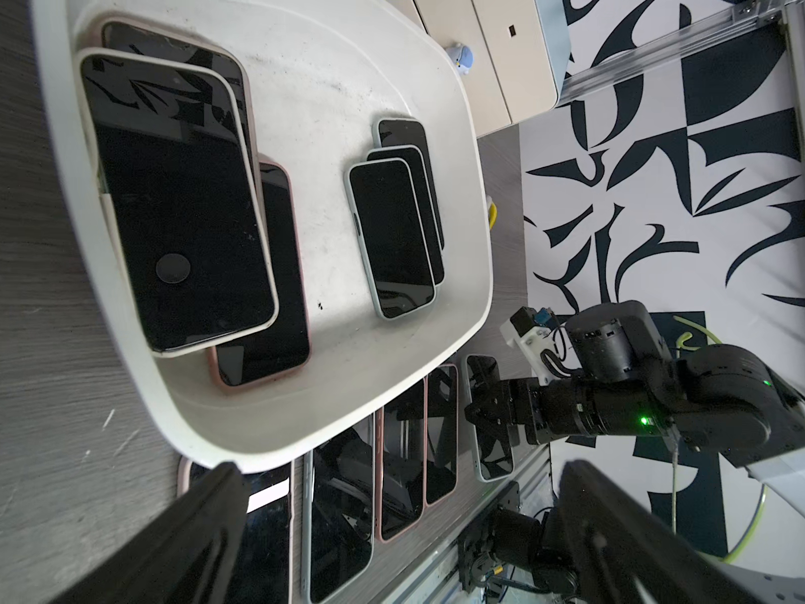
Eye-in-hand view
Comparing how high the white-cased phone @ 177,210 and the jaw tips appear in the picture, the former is higher.
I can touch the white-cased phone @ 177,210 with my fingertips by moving 11.8 centimeters to the left, 4.2 centimeters up and 11.9 centimeters forward.
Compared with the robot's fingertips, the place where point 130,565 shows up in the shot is lower.
